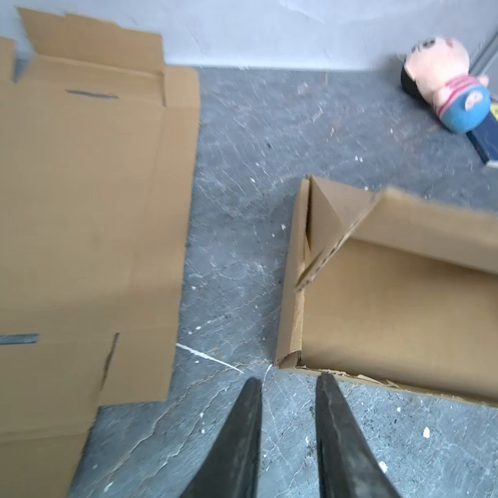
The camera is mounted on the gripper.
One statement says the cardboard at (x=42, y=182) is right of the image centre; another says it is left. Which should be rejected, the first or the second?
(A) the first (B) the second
A
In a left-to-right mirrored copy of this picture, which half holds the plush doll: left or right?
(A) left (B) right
A
